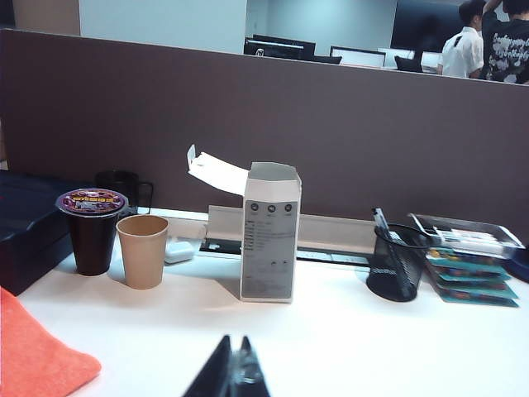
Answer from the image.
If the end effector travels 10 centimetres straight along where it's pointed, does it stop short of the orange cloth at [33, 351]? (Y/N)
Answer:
Y.
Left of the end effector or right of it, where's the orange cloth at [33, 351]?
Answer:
left
